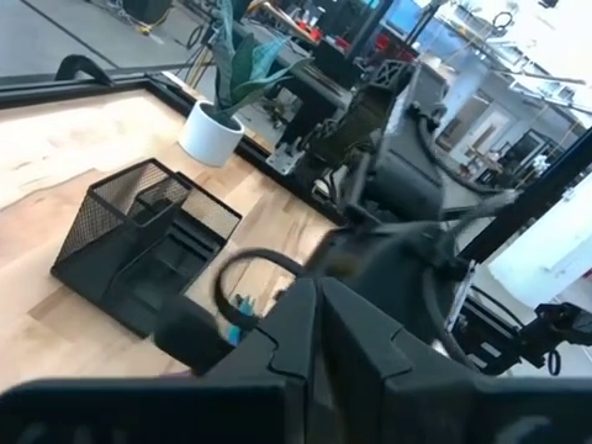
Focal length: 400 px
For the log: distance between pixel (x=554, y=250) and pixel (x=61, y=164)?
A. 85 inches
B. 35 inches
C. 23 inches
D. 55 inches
A
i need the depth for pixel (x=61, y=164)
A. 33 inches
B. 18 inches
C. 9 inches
B
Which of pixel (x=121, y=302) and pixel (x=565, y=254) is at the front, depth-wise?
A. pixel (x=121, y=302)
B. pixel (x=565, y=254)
A
